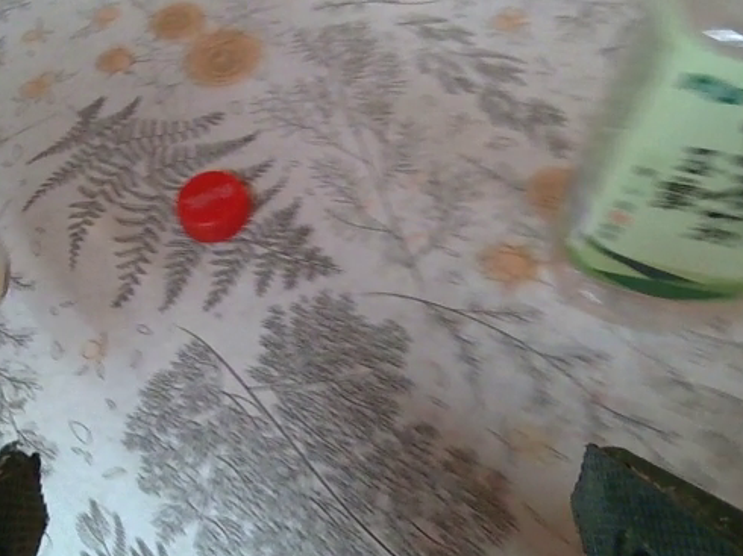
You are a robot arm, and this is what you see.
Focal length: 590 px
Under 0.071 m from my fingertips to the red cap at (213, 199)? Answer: no
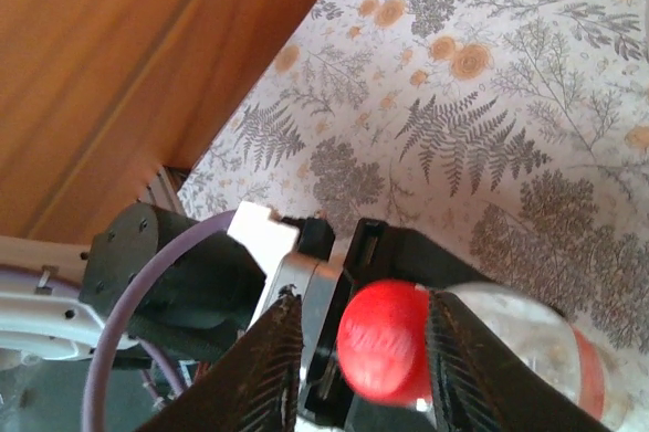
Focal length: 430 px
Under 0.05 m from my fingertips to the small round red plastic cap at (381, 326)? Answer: yes
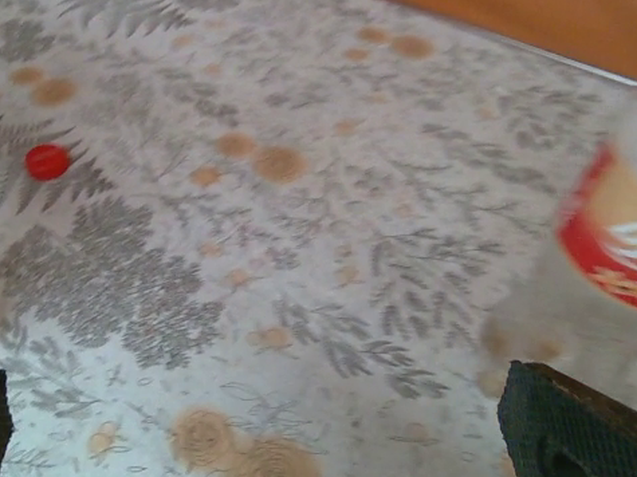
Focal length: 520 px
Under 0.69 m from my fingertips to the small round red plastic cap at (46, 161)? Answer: yes
